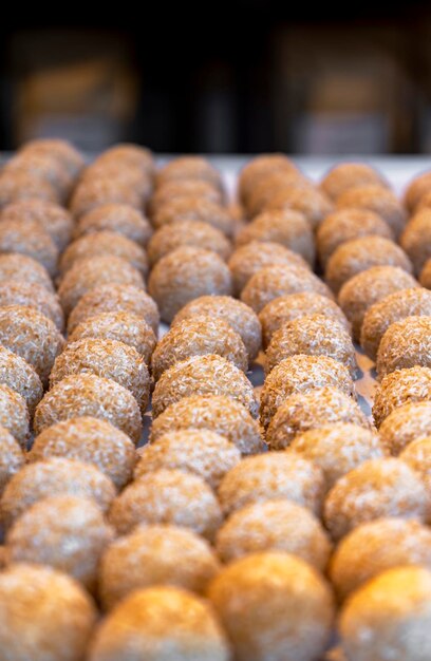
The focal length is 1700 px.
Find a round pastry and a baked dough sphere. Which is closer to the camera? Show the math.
Round pastry: pixel (211, 420), depth ≈ 73.2 cm
Baked dough sphere: pixel (155, 562), depth ≈ 62.5 cm
Depths: 62.5 < 73.2
Closer: baked dough sphere
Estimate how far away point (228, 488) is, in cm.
68.3
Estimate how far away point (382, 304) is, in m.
0.888
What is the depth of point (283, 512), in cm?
65.0
